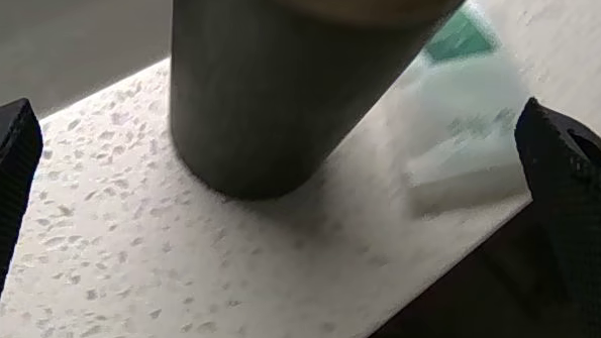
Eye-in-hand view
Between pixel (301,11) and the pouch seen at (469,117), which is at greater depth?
The more distant is the pouch seen at (469,117).
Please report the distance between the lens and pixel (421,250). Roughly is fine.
About 25 cm from the camera.
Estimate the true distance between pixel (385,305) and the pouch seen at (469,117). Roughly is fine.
It's about 8 cm.
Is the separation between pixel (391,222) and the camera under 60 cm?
yes
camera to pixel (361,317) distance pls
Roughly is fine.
It's roughly 23 cm from the lens.
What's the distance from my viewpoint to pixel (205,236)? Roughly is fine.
23 cm.
